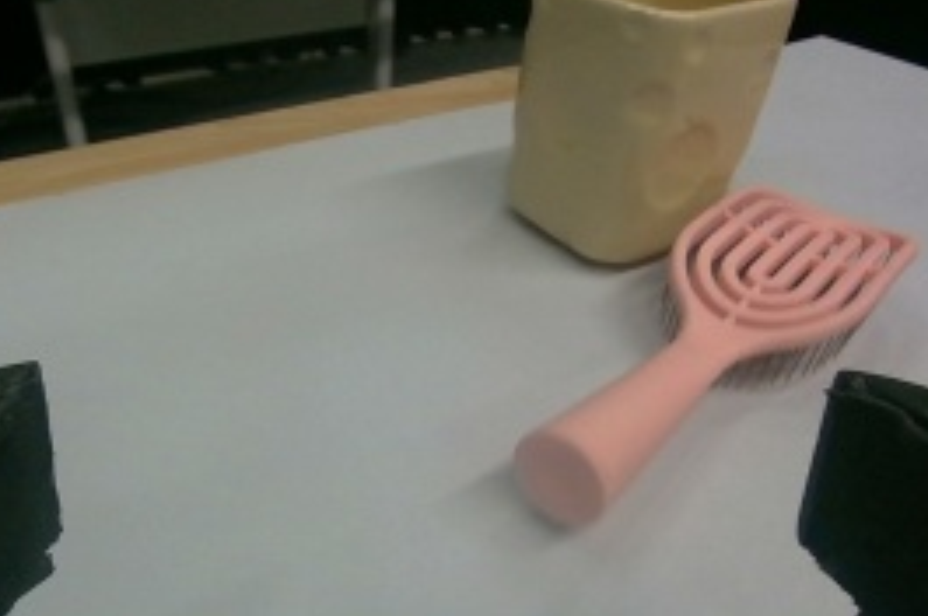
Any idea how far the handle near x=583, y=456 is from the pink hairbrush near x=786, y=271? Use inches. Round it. 6in
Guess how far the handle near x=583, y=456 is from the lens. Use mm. 209mm
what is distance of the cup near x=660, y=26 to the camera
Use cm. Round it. 27cm
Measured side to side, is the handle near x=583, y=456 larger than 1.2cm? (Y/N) Y
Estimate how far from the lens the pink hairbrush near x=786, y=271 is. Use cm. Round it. 29cm
